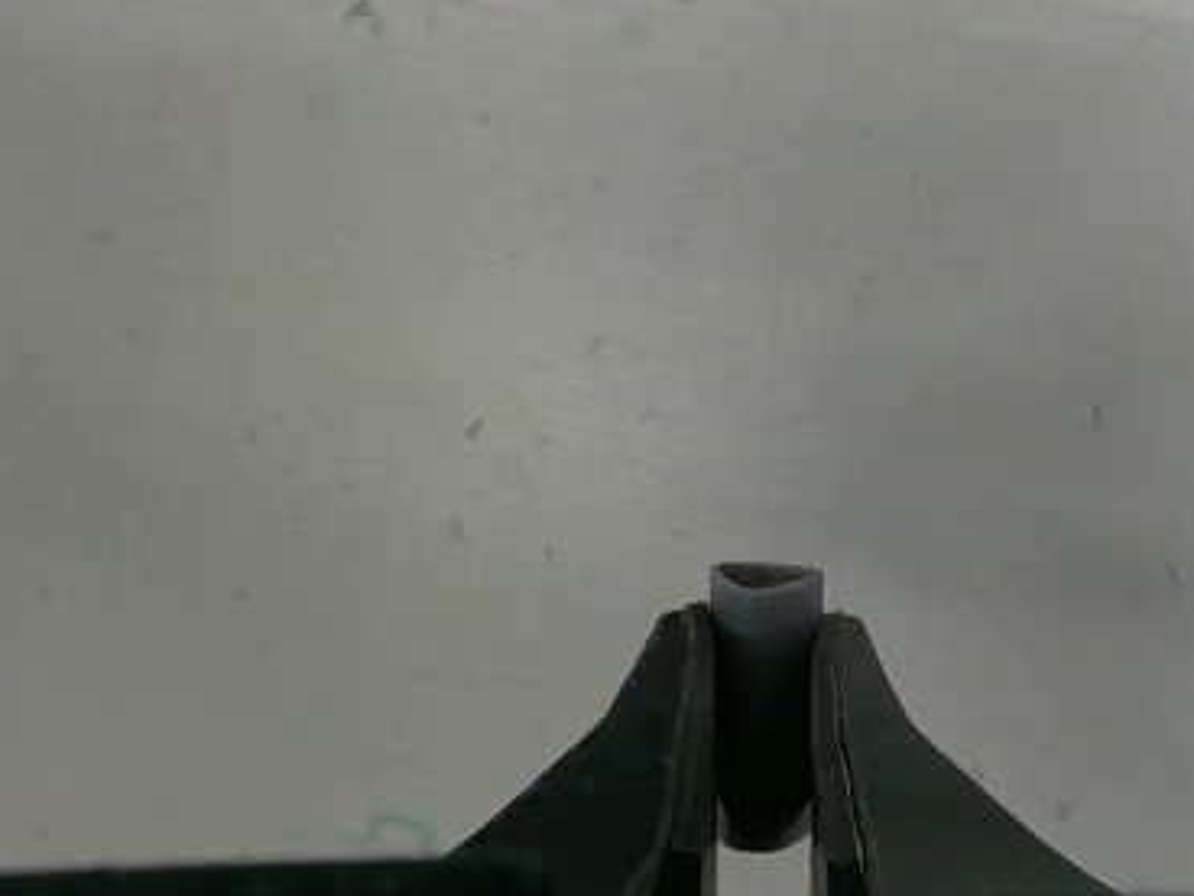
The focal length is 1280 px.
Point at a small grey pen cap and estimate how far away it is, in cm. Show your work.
Pixel: (760, 615)
Opposite edges: (765, 563), (765, 852)
Span in pixels = 852 - 563 = 289 px
Physical span ≈ 3.0 cm
Distance = focal length × physical span / span in pixels = 1280 × 3.0 / 289 = 13.3 cm
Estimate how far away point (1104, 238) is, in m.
0.18
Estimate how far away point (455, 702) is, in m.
0.23
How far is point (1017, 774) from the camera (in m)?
0.21
